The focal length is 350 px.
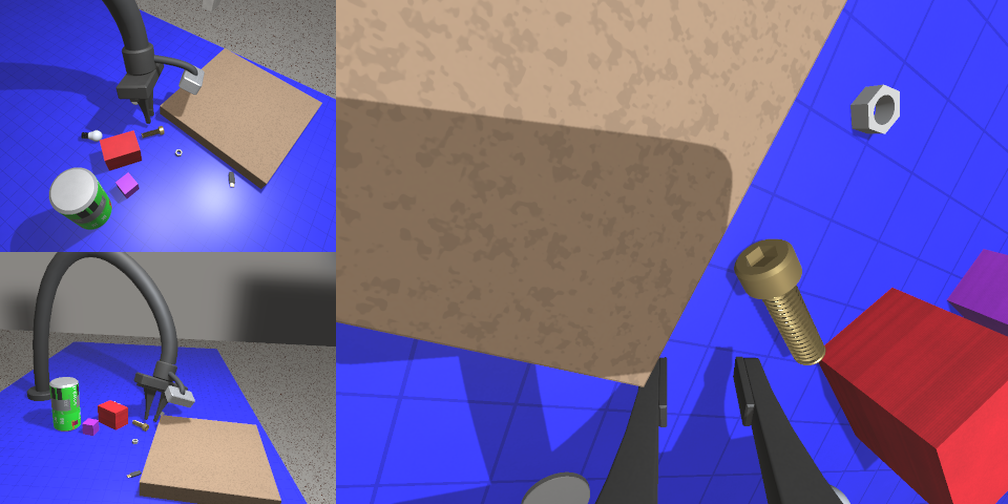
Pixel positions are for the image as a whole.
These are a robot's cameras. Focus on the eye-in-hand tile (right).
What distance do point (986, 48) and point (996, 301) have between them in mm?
100

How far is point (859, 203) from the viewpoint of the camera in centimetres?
12.7

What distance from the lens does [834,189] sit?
0.120 metres

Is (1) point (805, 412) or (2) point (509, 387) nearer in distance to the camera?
(2) point (509, 387)

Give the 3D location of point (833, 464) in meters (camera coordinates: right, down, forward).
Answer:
(0.080, 0.104, 0.173)

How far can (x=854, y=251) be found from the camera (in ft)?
0.436

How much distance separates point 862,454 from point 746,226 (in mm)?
150

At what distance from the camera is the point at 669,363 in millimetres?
117

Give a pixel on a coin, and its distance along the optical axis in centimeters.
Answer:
(559, 490), 11.4 centimeters

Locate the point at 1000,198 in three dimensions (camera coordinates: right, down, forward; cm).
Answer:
(14.6, -2.4, 15.7)

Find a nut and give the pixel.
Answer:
[882, 109]

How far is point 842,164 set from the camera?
0.388 ft

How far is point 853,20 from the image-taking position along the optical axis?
0.339 feet

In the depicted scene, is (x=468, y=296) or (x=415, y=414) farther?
(x=415, y=414)

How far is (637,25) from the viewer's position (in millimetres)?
55

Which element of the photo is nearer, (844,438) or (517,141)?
(517,141)

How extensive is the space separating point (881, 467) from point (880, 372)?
0.109 metres

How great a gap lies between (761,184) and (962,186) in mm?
98

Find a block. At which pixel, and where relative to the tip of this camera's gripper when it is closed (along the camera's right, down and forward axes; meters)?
(926, 397), offset (0.071, 0.010, 0.002)

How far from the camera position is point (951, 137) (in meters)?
0.134

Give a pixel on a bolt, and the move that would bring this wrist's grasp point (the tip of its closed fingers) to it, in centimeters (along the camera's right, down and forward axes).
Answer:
(784, 305), offset (2.6, -1.9, 0.0)
